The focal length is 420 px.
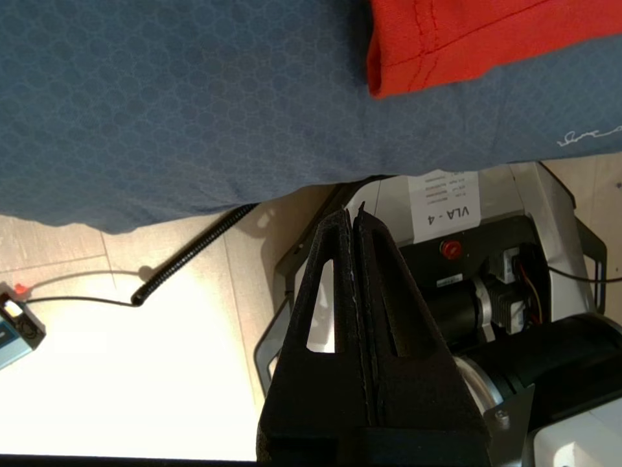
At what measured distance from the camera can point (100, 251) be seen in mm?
716

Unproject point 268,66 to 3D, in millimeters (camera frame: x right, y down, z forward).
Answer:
(-17, -66, 167)

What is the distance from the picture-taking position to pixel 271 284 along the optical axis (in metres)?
0.807

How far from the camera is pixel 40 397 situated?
0.761 meters

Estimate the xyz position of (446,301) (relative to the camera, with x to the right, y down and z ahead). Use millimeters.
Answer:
(210, 106, 656)

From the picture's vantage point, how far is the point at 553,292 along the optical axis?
2.115ft

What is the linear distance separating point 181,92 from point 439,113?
119 millimetres

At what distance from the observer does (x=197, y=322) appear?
31.38 inches

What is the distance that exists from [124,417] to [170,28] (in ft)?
2.806

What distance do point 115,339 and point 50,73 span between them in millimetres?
713

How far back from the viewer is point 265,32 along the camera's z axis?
0.159 m

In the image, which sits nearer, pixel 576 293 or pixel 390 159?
pixel 390 159

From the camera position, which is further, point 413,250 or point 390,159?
point 413,250

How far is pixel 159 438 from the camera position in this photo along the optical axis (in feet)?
2.803

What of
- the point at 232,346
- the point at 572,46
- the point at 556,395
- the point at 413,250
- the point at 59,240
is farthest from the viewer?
the point at 232,346

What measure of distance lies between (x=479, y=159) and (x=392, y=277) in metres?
0.179

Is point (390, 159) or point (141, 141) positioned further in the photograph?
point (390, 159)

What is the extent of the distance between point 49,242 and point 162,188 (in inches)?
23.85

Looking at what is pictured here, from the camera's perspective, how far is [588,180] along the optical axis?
2.940ft

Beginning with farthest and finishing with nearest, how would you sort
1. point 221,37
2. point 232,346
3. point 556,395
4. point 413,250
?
point 232,346, point 413,250, point 556,395, point 221,37

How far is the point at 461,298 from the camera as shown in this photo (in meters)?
0.662

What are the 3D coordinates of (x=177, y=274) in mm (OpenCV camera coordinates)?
(-240, 72, 758)
